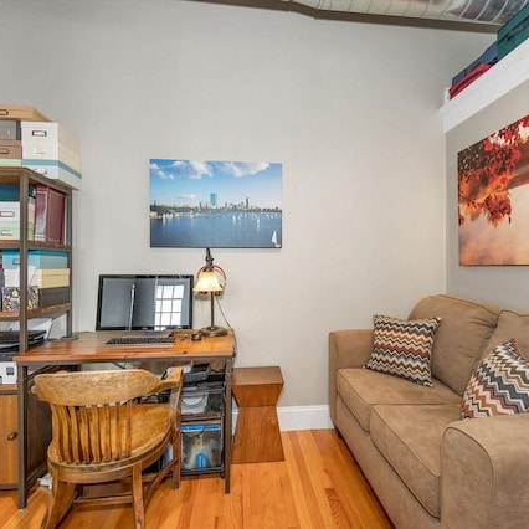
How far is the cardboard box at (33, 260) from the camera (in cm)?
201.2
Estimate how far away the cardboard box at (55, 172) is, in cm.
210.0
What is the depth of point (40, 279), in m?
2.041
